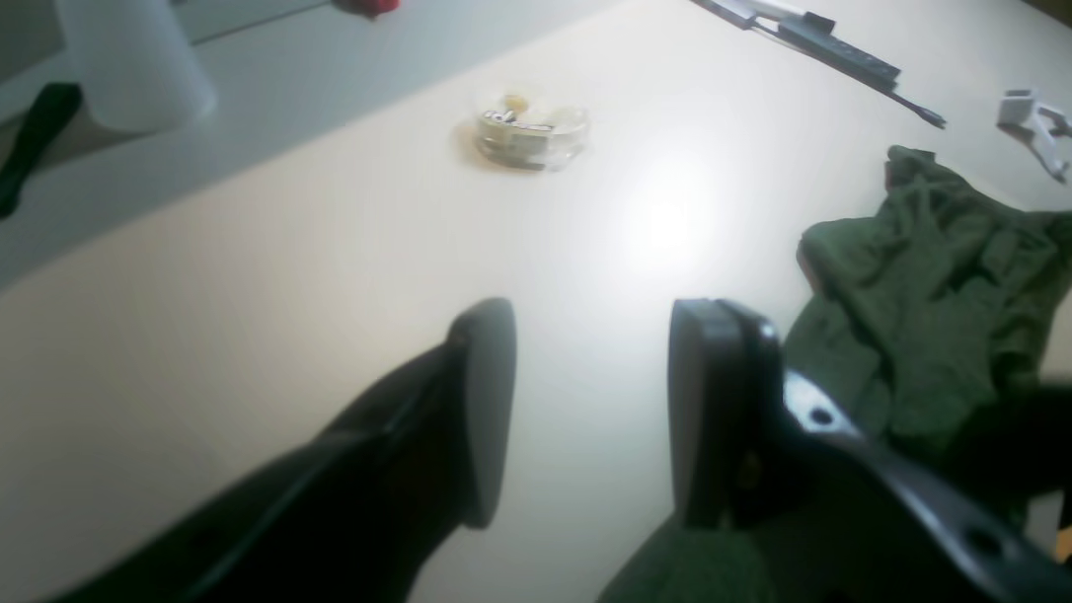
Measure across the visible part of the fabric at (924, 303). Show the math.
Real size ≈ 18.8 cm
Opposite edges: (801, 255), (1042, 350)
Apparent size = √((1042 − 801)² + (350 − 255)²) = 259 px
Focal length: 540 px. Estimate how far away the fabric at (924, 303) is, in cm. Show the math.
Depth = focal length × real size ÷ apparent size = 540 × 18.8 ÷ 259 = 39.2 cm
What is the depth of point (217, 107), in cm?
40.9
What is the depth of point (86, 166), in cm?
35.8
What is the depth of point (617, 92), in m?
0.505
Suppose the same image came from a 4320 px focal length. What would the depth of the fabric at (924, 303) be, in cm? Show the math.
Depth = focal length × real size ÷ apparent size = 4320 × 18.8 ÷ 259 = 313.6 cm
